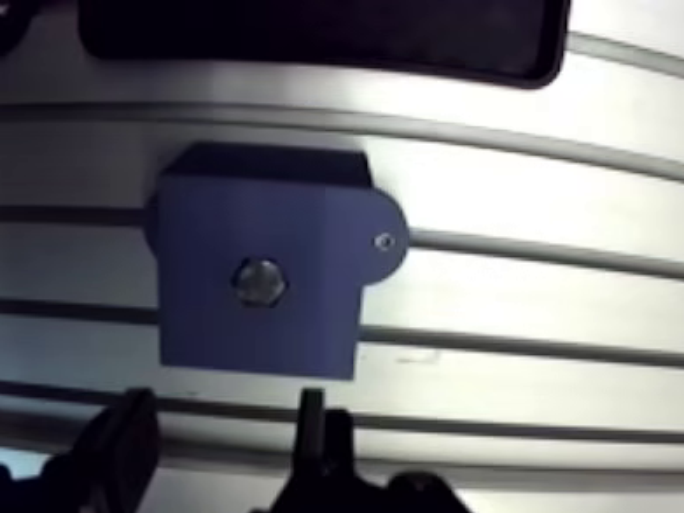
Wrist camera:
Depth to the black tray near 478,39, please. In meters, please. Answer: about 0.256 m
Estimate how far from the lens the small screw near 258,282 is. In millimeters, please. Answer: about 233 mm
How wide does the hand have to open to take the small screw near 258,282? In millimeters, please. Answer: about 18 mm
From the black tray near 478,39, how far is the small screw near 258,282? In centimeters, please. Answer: about 13.9 cm
